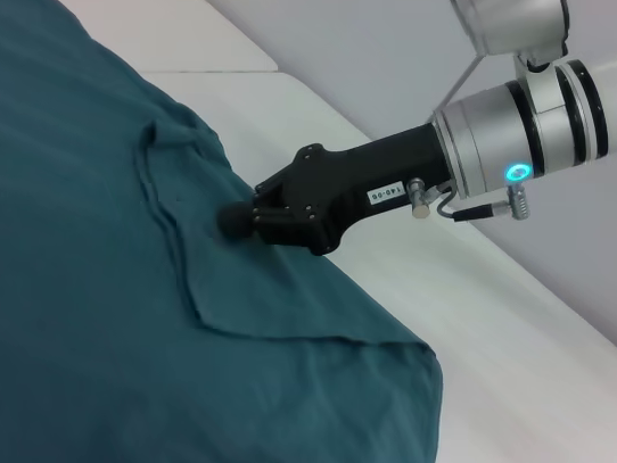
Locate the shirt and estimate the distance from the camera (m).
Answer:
[62,289], 0.341 m

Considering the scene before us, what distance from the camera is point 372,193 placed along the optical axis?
446 millimetres

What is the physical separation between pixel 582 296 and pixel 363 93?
340mm

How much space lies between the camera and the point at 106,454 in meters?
0.284

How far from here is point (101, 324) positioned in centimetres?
33.8

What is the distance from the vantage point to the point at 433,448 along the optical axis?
1.346ft

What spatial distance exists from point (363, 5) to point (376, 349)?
48.1cm

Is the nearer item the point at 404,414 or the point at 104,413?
the point at 104,413

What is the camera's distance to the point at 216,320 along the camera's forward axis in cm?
39.0

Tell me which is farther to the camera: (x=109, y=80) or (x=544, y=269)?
(x=544, y=269)

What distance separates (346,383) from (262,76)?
458 millimetres

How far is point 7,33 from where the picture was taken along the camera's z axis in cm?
51.1

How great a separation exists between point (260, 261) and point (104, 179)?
0.113 m

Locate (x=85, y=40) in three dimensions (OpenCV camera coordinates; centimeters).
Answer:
(-18.4, -15.8, 57.8)

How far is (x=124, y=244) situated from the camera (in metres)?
0.397

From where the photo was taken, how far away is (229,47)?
0.792 meters

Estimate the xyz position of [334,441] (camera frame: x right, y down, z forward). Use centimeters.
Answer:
(1.3, 11.1, 36.7)

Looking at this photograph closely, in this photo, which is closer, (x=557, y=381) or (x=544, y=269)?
(x=557, y=381)
